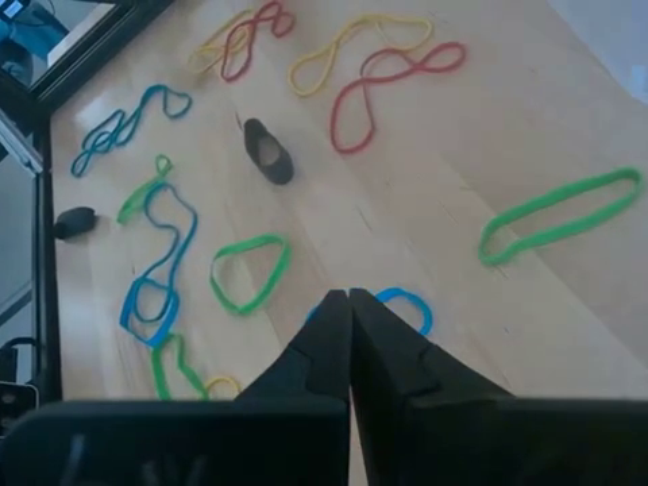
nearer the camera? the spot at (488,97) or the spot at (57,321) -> spot at (488,97)
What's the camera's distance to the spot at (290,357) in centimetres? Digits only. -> 7.0
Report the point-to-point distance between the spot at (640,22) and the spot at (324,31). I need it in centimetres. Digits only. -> 22.1
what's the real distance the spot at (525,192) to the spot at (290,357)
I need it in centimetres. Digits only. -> 19.8
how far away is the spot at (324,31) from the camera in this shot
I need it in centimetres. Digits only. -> 36.9
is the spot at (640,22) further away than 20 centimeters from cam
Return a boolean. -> true
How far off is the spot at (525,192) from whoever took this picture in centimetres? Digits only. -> 22.9
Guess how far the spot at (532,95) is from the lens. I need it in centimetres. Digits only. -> 25.2
